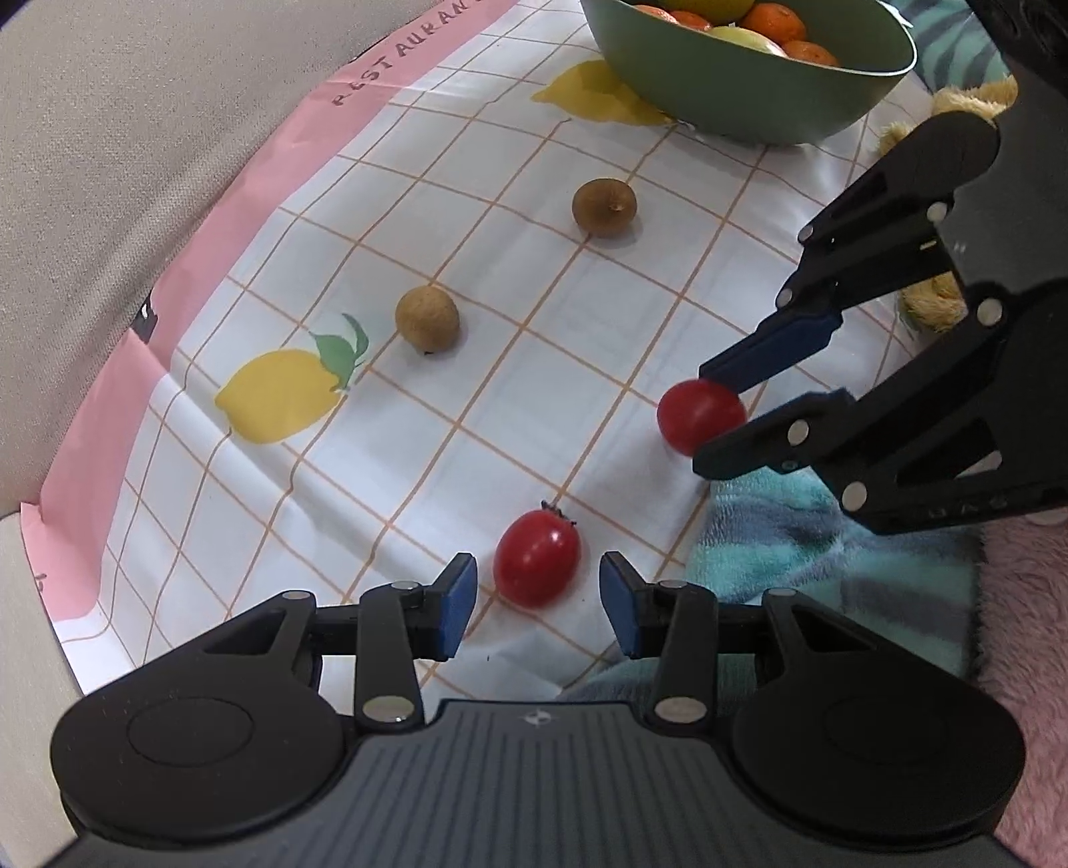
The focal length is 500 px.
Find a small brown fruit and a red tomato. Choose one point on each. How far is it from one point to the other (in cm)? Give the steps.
Small brown fruit: at (606, 203), depth ≈ 19.0 cm
Red tomato: at (539, 553), depth ≈ 16.4 cm
Gap in the image plane ≈ 14.0 cm
Depth gap = 19.0 − 16.4 = 2.6 cm
Distance = √(gap in the image plane² + depth gap²) = √(14.0² + 2.6²) = 14.2 cm
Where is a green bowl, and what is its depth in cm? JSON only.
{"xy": [717, 85], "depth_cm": 16.8}
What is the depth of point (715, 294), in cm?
19.9
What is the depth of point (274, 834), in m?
0.03
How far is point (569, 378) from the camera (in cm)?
19.8
